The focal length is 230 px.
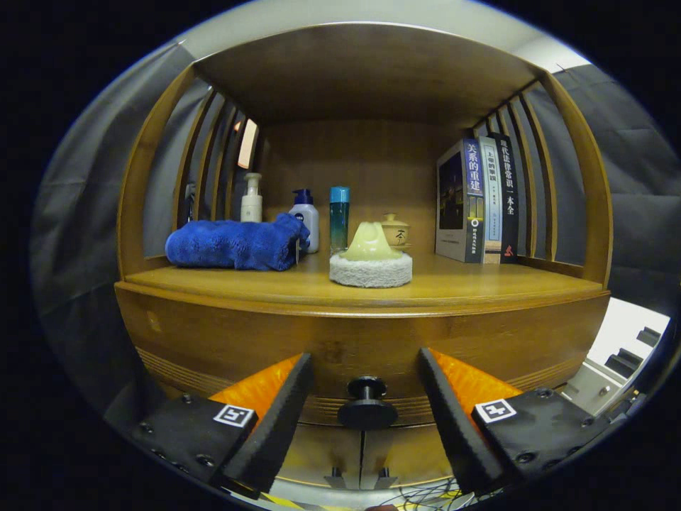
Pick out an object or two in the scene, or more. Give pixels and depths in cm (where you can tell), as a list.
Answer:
- wooden countertop (472, 288): 16.7 cm
- teal bottle (338, 215): 45.5 cm
- small lidded cup (395, 230): 42.3 cm
- folded blue towel (235, 243): 24.5 cm
- dark round knob (366, 405)
- pump bottle (251, 198): 47.2 cm

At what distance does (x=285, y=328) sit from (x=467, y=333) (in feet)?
0.425

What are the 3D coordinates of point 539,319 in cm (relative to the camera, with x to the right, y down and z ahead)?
(16.5, 6.3, 12.9)

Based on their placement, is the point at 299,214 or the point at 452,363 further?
the point at 299,214

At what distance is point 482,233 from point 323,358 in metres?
0.310

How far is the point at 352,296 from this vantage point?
160 millimetres

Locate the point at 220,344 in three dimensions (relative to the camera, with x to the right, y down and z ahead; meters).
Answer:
(-0.103, 0.084, 0.159)

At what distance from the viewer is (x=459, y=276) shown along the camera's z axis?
0.221 meters

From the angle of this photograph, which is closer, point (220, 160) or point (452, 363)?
point (452, 363)

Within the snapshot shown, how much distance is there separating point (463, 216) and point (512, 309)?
0.238m

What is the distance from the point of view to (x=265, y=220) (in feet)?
1.849

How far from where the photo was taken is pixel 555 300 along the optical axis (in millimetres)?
126

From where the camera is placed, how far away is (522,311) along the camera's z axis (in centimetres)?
13.0

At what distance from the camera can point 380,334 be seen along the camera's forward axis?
143 mm

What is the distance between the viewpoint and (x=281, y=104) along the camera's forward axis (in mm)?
421

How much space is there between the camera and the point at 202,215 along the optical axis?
0.358 m

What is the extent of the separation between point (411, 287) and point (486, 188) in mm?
255

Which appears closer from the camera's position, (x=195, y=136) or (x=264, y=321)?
(x=264, y=321)
